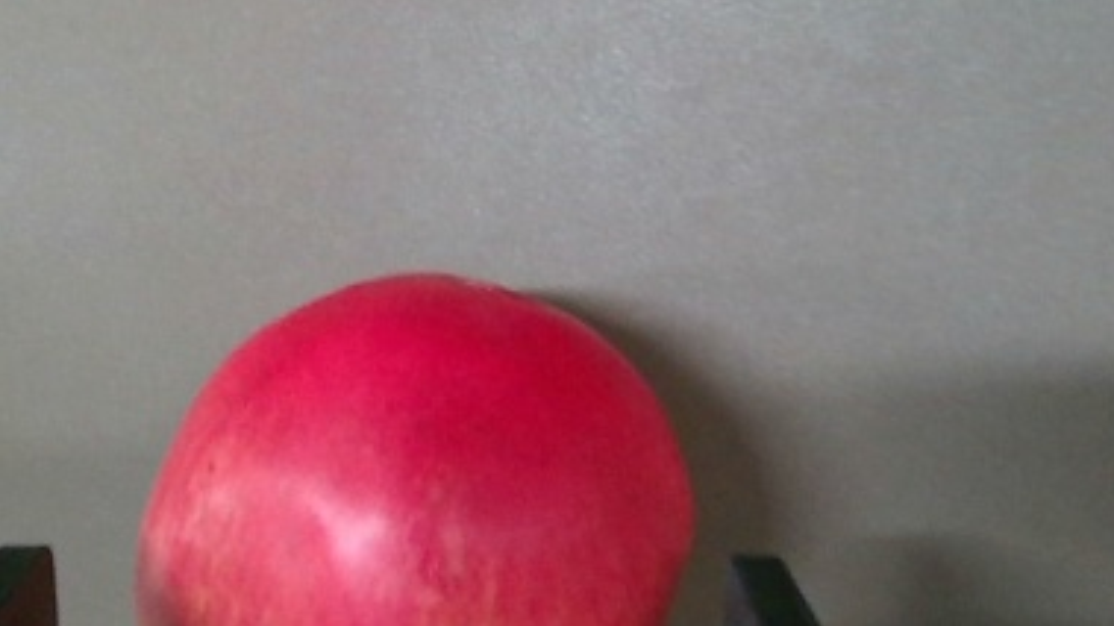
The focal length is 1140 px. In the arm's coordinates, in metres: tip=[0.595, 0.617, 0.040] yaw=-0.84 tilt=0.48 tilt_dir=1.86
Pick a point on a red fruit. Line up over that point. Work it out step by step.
Red fruit: at (418, 527)
Going straight down, the gripper lands at: (400, 580)
Offset right in the picture ≈ 0.016 m
Offset up in the picture ≈ 0.014 m
Picture right, in the arm's axes = (cos(yaw), sin(yaw)) = (cos(-0.84), sin(-0.84)) = (0.667, -0.745)
Picture up, in the arm's axes = (-sin(yaw), cos(yaw)) = (0.745, 0.667)
Move = offset right · picture right + offset up · picture up = 0.016 · (0.667, -0.745) + 0.014 · (0.745, 0.667) = (0.021, -0.003) m
Goal = tip + move = (0.595, 0.617) + (0.021, -0.003) = (0.616, 0.614) m
Length of the move = √(0.021² + (-0.003)²) = 0.021 m
Lined up to begin with (within 0.02 m)? 0.021 ≥ 0.02, so no
